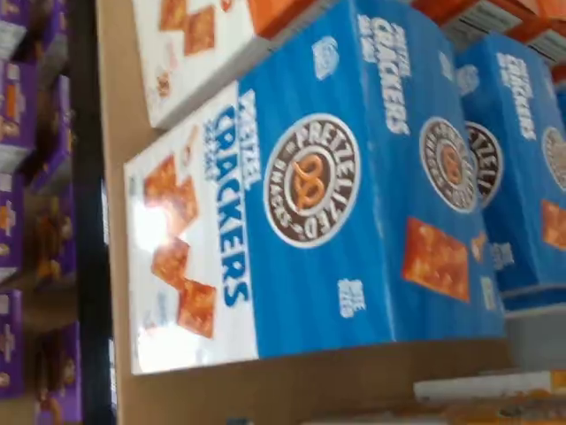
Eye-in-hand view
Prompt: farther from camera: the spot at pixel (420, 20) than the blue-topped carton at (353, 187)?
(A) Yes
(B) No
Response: A

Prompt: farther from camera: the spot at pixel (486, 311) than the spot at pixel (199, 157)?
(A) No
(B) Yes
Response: A

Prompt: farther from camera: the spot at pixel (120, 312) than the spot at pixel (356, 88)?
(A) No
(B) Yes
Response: B

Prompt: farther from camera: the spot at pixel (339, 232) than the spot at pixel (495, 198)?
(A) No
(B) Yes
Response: A

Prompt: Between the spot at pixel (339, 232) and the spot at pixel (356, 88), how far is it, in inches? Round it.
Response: 2 in

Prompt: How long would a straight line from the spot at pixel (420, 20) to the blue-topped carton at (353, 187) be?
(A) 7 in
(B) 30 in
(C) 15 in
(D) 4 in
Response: D

